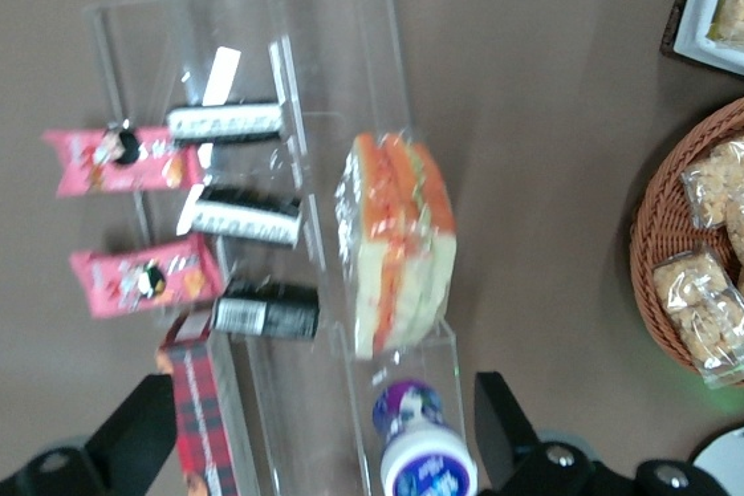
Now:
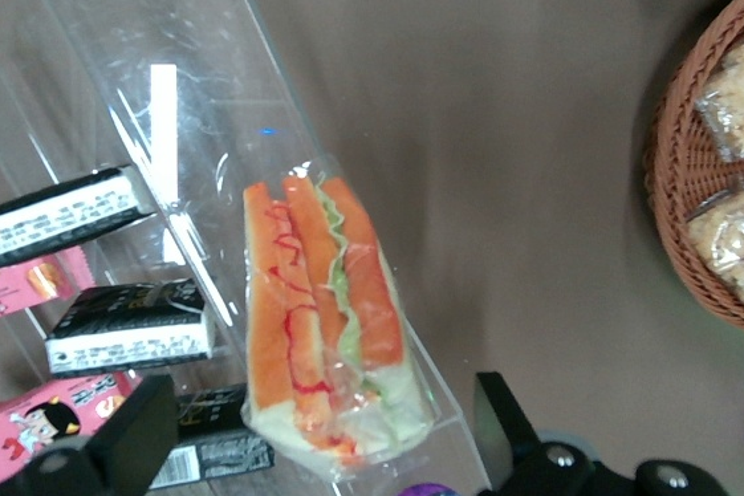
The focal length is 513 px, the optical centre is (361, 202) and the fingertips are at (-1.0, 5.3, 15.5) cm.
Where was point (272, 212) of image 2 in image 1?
[375, 153]
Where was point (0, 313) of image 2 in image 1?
[136, 188]
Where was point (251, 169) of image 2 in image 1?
[361, 126]
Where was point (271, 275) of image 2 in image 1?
[376, 184]
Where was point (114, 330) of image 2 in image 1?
[238, 209]
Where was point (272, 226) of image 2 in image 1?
[375, 160]
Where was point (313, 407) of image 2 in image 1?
[395, 251]
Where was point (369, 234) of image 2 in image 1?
[441, 179]
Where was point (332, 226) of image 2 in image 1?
[415, 169]
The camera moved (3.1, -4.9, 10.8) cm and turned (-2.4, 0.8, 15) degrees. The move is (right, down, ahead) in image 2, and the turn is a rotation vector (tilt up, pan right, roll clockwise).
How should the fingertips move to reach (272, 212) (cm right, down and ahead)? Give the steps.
In image 1: (375, 153)
Lens distortion: small
Corrected for the turn = (375, 153) rotated by (2.4, -0.8, -15) degrees = (352, 130)
Parallax in y = 130 - 212 = -82 px
Pixels from centre = 130 - 202 = -72 px
Depth = (focal length * move down - pixels from centre * move ahead) / parallax = (513 * (-4.9) - (-72) * 10.8) / (-82) = (-2513.7 - (-777.6)) / (-82) = -1736.1 / (-82) = 21.2 cm
Right of the camera = (x - centre x) * depth / focal length = (272 - 361) * 21.2 / 513 = -3.7 cm
Down from the camera = (y - centre y) * depth / focal length = (212 - 202) * 21.2 / 513 = 0.4 cm
From the fingertips = (right, down, depth) - fingertips = (-3.7, 0.4, 21.2) - (-1.0, 5.3, 15.5) = (-2.7, -4.9, 5.7) cm
If I closed now, would that point be between the fingertips? no
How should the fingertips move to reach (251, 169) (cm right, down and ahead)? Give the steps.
In image 1: (361, 126)
Lens distortion: small
Corrected for the turn = (361, 126) rotated by (2.4, -0.8, -15) degrees = (331, 108)
Parallax in x = 331 - 251 = 80 px
Pixels from centre = 331 - 361 = -30 px
Depth = (focal length * move right - pixels from centre * move ahead) / parallax = (513 * 3.1 - (-30) * 10.8) / 80 = (1590.3 - (-324)) / 80 = 1914.3 / 80 = 23.9 cm
Right of the camera = (x - centre x) * depth / focal length = (251 - 361) * 23.9 / 513 = -5.1 cm
Down from the camera = (y - centre y) * depth / focal length = (169 - 202) * 23.9 / 513 = -1.5 cm
From the fingertips = (right, down, depth) - fingertips = (-5.1, -1.5, 23.9) - (-1.0, 5.3, 15.5) = (-4.1, -6.8, 8.4) cm
If I closed now, would that point be between the fingertips? no
